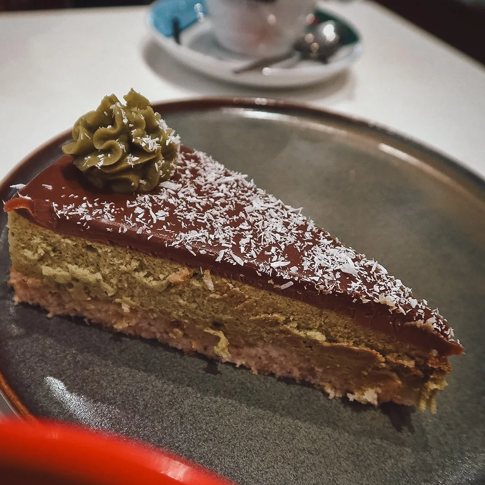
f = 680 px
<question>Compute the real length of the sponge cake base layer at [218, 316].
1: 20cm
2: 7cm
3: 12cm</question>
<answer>3</answer>
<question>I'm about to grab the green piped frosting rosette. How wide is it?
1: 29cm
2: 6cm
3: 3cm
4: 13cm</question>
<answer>3</answer>
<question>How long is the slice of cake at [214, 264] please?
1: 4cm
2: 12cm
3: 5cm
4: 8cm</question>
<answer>2</answer>
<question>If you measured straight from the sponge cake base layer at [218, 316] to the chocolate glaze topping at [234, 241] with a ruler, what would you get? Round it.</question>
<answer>2cm.</answer>
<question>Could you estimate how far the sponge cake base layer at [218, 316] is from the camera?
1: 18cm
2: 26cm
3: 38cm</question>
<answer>1</answer>
